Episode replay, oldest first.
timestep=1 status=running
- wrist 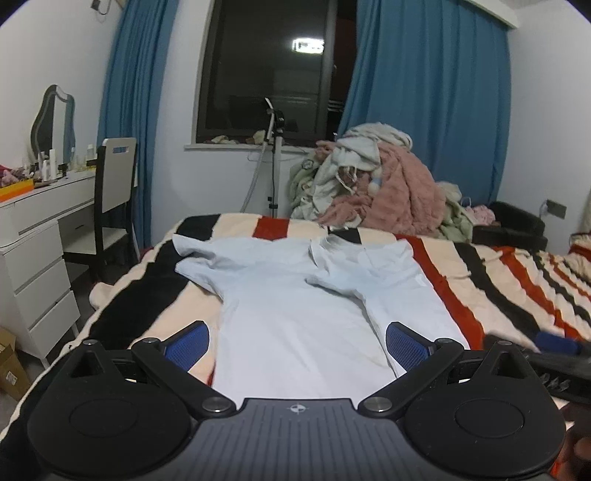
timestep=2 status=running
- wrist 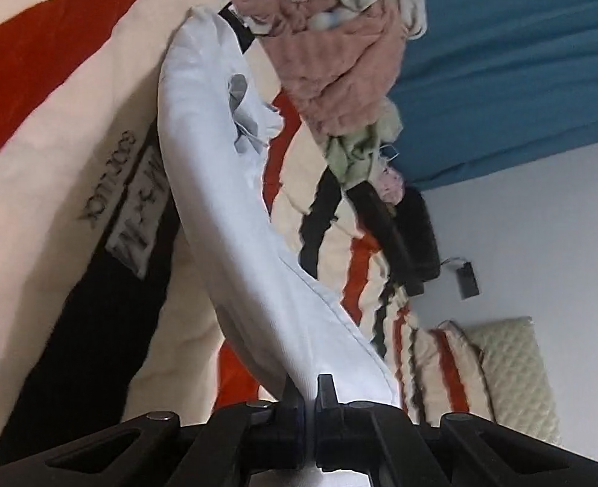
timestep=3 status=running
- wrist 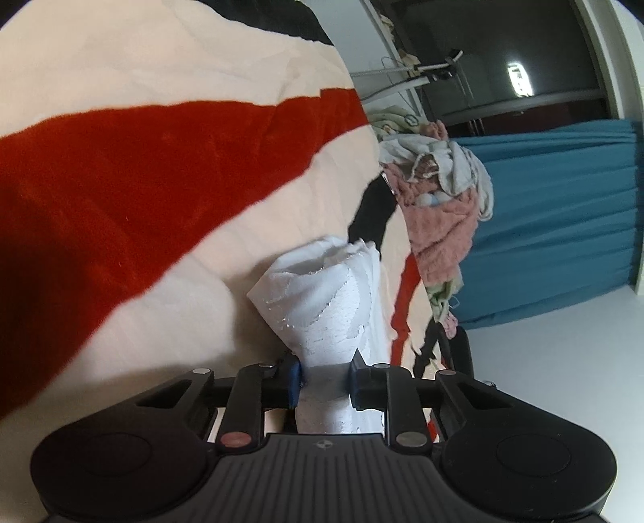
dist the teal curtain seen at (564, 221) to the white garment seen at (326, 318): 7 feet.
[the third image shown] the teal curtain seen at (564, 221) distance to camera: 5 feet.
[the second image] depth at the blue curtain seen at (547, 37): 6 feet.
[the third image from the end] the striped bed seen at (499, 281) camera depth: 2 feet.
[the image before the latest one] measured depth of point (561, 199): 7 feet.
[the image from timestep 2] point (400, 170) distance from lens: 8 feet.
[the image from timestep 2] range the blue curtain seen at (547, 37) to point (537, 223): 3 feet.
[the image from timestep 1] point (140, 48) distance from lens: 4 feet.
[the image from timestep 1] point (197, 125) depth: 5 feet.
